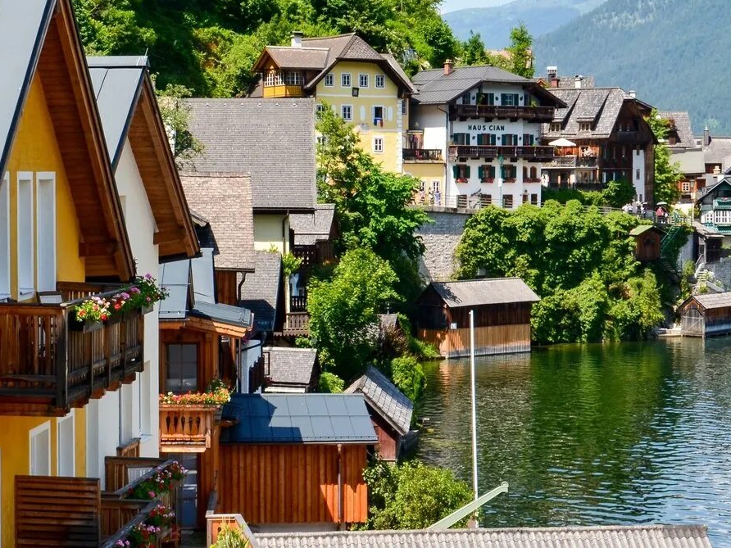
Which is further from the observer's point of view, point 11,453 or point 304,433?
point 304,433

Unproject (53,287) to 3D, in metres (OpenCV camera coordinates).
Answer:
(-3.38, 0.14, 17.62)

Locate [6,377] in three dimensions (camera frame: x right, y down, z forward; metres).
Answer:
(-3.20, 0.92, 14.47)

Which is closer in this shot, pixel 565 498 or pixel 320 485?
pixel 320 485

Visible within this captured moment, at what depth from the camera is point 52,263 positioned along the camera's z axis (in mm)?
17465

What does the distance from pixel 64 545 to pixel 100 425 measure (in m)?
4.61

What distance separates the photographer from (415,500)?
4179 centimetres

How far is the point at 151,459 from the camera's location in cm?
2029

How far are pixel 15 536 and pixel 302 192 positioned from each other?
5054 centimetres

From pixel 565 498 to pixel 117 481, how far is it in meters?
36.2

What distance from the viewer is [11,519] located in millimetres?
15928

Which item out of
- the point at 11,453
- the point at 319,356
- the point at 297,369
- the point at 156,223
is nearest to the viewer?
the point at 11,453

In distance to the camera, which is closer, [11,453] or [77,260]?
[11,453]

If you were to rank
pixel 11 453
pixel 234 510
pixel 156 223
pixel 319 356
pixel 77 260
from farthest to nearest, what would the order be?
pixel 319 356 → pixel 234 510 → pixel 156 223 → pixel 77 260 → pixel 11 453

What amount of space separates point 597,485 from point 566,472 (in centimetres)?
243

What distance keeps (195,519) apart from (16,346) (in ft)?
68.8

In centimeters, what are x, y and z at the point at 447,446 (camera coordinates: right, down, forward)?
(316, 671, 6314)

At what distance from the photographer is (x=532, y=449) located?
63814mm

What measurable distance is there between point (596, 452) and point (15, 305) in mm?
51275

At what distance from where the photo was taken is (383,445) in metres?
49.9

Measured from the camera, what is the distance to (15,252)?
16184 mm

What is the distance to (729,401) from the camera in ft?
257

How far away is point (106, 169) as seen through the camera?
18090mm
